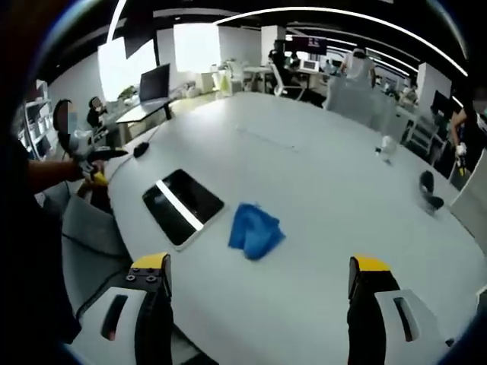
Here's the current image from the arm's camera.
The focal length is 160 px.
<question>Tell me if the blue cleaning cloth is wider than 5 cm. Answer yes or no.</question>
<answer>Yes.</answer>
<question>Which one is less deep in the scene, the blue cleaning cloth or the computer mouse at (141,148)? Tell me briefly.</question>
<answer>Should be the blue cleaning cloth.</answer>
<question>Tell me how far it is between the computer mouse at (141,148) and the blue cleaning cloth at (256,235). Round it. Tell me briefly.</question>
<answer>About 61 cm apart.</answer>
